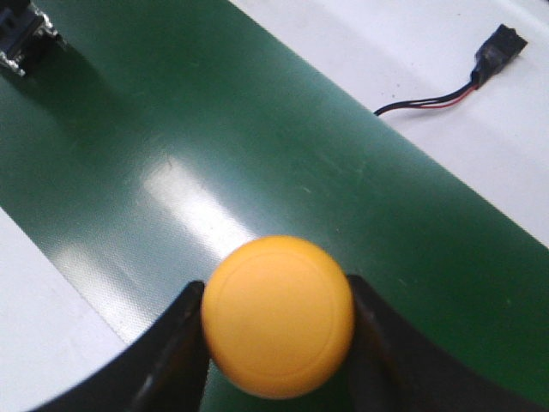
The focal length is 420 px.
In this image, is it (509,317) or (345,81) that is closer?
(509,317)

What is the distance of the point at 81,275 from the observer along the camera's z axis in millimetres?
188

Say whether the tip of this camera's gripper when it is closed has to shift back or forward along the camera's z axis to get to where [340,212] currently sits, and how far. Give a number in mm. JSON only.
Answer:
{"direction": "forward", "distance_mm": 71}

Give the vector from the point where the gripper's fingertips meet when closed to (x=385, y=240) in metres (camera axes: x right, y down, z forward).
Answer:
(0.046, -0.013, 0.066)

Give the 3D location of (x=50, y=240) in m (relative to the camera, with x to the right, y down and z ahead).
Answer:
(-0.100, 0.020, 0.193)

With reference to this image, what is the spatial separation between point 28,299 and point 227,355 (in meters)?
0.21

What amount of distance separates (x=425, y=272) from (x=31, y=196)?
0.18 m

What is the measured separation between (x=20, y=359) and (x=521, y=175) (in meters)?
0.32

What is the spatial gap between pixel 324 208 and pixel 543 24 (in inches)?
8.74

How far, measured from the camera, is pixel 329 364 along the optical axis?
0.09m

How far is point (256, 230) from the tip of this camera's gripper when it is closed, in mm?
74

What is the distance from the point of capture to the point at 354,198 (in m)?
0.19

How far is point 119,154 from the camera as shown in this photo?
20.2cm

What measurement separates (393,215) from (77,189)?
145mm

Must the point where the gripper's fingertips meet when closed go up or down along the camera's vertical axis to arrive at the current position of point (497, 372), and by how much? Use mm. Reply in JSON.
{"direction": "down", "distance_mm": 36}

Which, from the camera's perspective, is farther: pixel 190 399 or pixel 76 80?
pixel 76 80

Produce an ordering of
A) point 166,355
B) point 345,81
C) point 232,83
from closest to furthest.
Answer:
point 166,355, point 232,83, point 345,81

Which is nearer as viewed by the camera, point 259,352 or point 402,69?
point 259,352

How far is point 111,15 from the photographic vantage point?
22.4cm

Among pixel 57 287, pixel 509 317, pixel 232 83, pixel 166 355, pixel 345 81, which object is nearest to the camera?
pixel 166 355

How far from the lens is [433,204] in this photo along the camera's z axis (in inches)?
7.27

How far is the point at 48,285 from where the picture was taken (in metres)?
0.26

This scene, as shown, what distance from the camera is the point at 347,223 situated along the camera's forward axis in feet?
0.61

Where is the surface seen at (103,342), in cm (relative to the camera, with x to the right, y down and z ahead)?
(-9.8, 8.5, 24.8)

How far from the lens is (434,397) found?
0.207ft

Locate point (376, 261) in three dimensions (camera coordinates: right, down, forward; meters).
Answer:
(0.044, 0.028, 0.180)

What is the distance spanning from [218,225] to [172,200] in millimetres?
25
